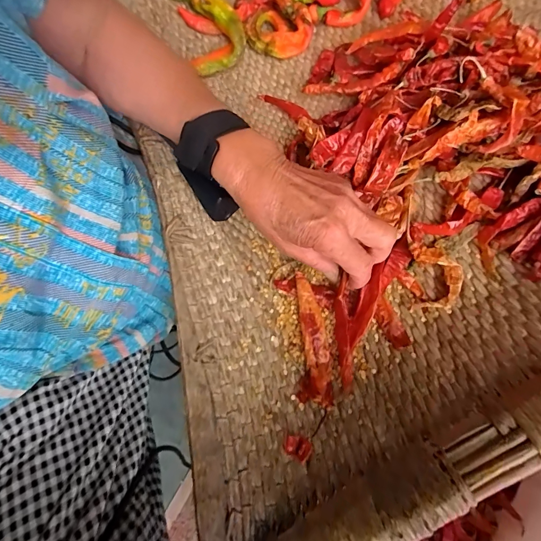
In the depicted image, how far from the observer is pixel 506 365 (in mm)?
253

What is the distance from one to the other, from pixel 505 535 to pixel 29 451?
60.8cm

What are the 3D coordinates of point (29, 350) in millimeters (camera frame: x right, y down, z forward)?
(-158, 49, 247)

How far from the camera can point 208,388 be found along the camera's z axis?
0.29 metres

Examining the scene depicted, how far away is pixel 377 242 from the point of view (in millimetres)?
256

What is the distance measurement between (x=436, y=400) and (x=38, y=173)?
1.012 ft

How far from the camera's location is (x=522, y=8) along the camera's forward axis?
37.6 centimetres

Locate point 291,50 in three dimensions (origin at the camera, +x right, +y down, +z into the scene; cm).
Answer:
(2.6, -26.5, 38.1)

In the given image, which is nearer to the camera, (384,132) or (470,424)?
(470,424)

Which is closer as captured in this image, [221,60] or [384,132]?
[384,132]

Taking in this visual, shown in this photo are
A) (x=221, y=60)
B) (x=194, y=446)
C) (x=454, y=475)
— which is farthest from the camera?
(x=221, y=60)

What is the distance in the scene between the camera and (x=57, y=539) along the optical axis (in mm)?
260

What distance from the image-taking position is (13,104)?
0.19 meters

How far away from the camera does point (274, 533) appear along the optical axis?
254 millimetres

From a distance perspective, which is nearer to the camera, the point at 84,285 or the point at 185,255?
the point at 84,285

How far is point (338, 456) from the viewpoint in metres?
0.27

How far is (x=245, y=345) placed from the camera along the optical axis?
0.30 m

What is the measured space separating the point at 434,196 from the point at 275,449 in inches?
10.39

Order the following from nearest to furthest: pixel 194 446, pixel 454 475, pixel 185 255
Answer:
pixel 454 475 → pixel 194 446 → pixel 185 255

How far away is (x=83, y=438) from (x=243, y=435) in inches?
5.19

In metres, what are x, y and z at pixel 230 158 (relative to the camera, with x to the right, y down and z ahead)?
(-0.029, -0.085, 0.249)

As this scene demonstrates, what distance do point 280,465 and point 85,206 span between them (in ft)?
0.78

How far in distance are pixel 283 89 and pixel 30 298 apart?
319 millimetres
